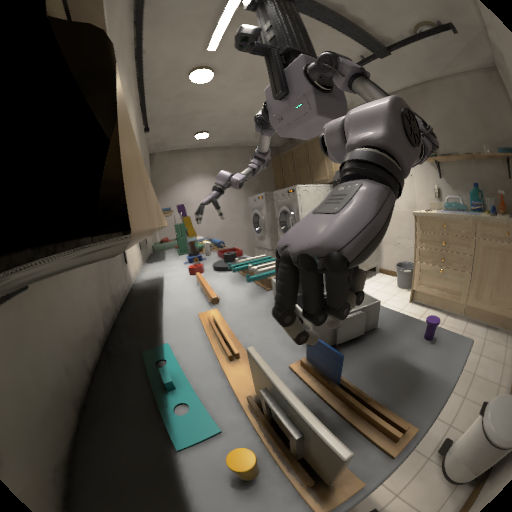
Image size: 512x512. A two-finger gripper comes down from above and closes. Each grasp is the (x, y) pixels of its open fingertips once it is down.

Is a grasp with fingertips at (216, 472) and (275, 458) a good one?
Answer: Yes

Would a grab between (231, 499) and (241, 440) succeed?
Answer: Yes

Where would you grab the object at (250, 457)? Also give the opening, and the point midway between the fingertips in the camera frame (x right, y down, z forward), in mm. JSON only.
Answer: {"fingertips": [[222, 479], [270, 458]], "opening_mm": 46, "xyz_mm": [-8, 180, 105]}

